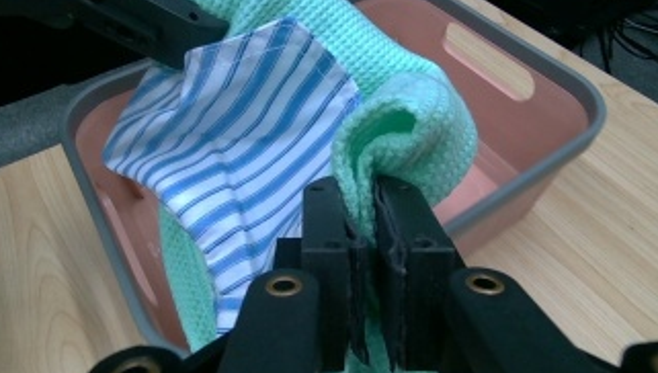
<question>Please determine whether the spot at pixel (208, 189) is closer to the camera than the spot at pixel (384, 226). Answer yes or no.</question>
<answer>no</answer>
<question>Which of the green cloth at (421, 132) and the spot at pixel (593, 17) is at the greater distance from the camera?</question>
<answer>spot at pixel (593, 17)</answer>
